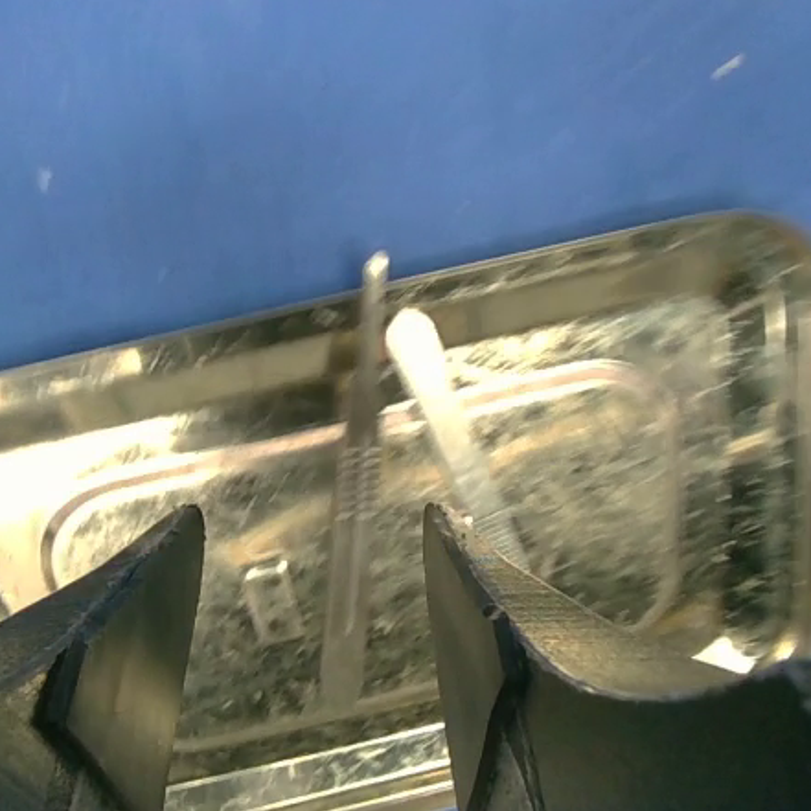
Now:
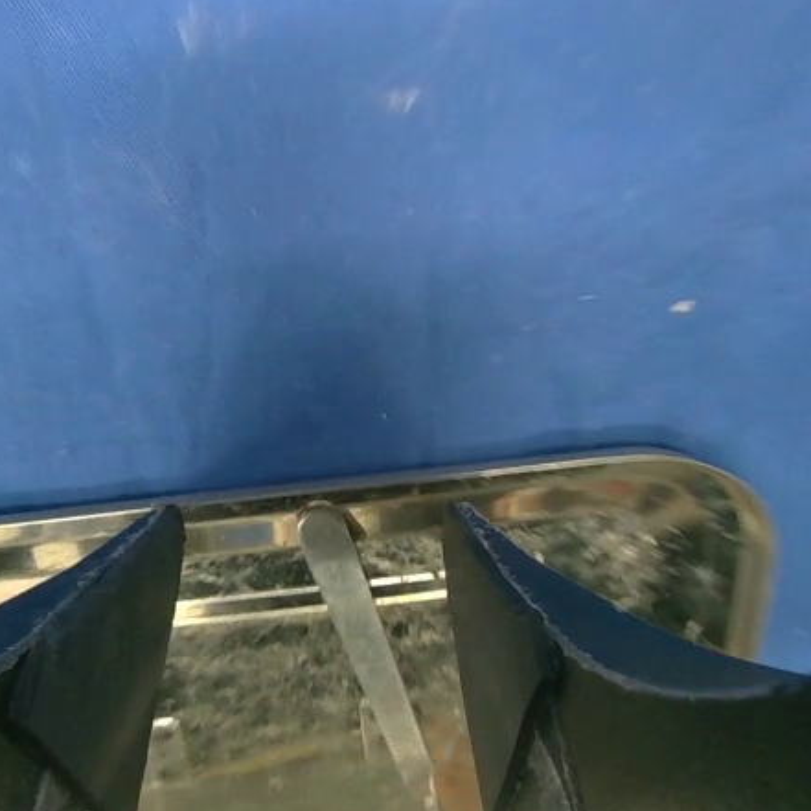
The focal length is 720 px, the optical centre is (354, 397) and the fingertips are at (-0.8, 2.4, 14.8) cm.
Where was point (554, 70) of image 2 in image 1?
out of view
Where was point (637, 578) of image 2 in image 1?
[711, 363]
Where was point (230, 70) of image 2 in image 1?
out of view
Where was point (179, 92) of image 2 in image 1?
out of view
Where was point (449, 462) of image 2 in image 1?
[525, 247]
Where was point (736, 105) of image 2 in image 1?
out of view
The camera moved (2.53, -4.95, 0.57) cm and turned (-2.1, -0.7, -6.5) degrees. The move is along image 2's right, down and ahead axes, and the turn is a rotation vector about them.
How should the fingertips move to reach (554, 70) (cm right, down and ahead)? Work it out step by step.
Match in image 1: out of view, so can't triangulate
Depth by eye ≈ 13.1 cm
Right of the camera = (x - centre x) · depth / focal length = (554 - 354) · 13.1 / 720 = 3.6 cm
Down from the camera = (y - centre y) · depth / focal length = (70 - 397) · 13.1 / 720 = -5.9 cm
Offset = (right, down, depth) - fingertips = (3.6, -5.9, 13.1) - (-0.8, 2.4, 14.8) = (4.4, -8.3, -1.7) cm
Would closing now pinch that exact spot? no
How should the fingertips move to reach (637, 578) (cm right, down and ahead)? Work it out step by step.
Match in image 1: (711, 363)
Lens distortion: small
Corrected for the turn = (711, 363) rotated by (2.1, 0.7, 6.5) degrees = (726, 378)
Shift in y = 378 - 578 = -200 px
Pixels from centre = 378 - 397 = -19 px
Depth = (focal length · move down - pixels from centre · move ahead) / shift = (720 · (-4.95) - (-19) · 0.57) / (-200) = (-3564 - (-10.83)) / (-200) = -3553.17 / (-200) = 17.8 cm
Right of the camera = (x - centre x) · depth / focal length = (637 - 354) · 17.8 / 720 = 7.0 cm
Down from the camera = (y - centre y) · depth / focal length = (578 - 397) · 17.8 / 720 = 4.5 cm
Offset = (right, down, depth) - fingertips = (7.0, 4.5, 17.8) - (-0.8, 2.4, 14.8) = (7.8, 2.1, 3.0) cm
Would closing now pinch that exact spot? no
